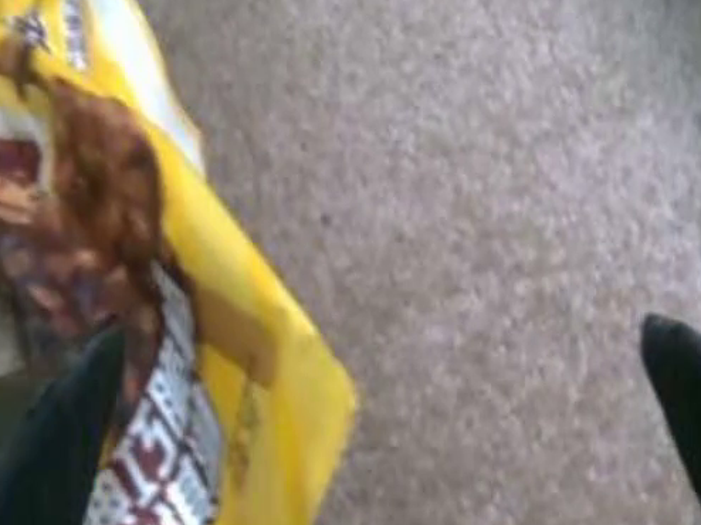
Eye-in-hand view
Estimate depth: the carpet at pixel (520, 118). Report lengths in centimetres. 23.1 cm
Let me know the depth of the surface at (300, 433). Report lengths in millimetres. 112 mm
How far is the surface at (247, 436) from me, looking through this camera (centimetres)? 12.1 cm
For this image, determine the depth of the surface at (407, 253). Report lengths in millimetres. 202 mm
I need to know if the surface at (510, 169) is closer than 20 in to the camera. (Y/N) Y
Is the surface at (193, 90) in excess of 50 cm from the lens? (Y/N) N
